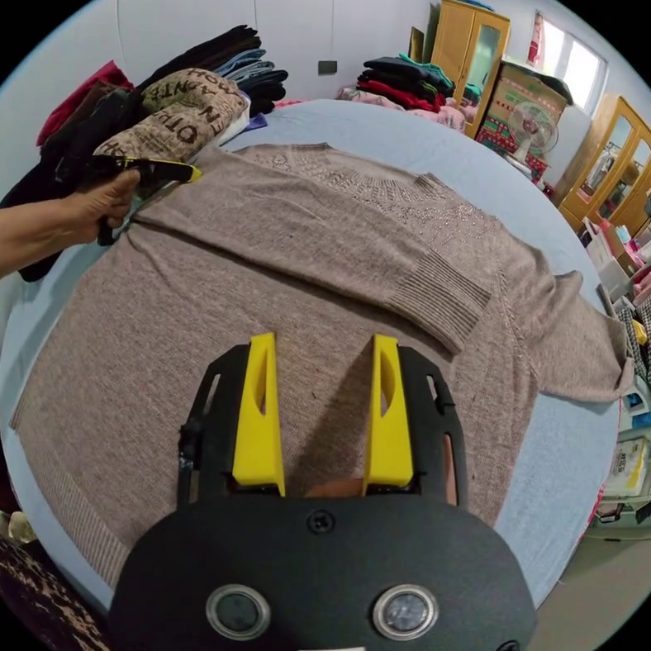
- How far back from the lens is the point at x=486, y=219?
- 24.2 centimetres
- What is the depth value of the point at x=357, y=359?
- 15.3 centimetres
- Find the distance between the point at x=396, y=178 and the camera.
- 27.3 centimetres
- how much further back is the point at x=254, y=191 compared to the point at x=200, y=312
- 7.1 centimetres
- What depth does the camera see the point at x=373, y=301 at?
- 16.7 centimetres
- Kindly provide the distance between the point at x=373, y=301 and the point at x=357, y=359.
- 4.5 centimetres
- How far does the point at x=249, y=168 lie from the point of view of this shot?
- 27.1 centimetres
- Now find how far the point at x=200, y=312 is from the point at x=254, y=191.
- 16.4 centimetres
